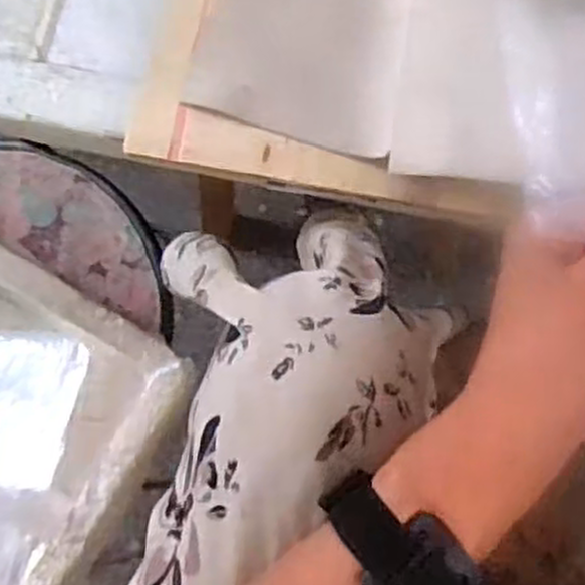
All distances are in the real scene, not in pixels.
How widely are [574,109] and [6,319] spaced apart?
1.302ft

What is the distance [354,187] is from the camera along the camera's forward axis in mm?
412

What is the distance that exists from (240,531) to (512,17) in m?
0.25

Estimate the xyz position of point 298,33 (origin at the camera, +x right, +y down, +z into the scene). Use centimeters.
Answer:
(0.3, -14.1, 42.4)

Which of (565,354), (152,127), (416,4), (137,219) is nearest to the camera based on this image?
(565,354)

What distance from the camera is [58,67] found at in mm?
449

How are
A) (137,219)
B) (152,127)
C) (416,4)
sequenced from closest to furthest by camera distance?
(416,4)
(152,127)
(137,219)

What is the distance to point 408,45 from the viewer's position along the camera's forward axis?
1.247 ft

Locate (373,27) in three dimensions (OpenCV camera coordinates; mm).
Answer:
(42, -138, 402)

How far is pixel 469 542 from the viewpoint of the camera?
29.7cm

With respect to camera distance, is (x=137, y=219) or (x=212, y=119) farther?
(x=137, y=219)

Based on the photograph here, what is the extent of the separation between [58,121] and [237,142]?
10.1 centimetres

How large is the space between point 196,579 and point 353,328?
11.9cm

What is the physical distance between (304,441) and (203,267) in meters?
0.11

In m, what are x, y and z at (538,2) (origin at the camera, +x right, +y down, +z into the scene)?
(0.112, -0.132, 0.347)

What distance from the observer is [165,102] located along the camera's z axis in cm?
42.4

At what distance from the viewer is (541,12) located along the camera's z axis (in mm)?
344

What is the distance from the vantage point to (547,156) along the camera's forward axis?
1.040ft

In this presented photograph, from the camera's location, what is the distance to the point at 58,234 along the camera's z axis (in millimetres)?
580

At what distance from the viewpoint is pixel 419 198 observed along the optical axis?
411 millimetres

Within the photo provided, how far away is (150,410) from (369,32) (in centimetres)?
25.5

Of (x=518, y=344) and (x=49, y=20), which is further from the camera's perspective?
(x=49, y=20)
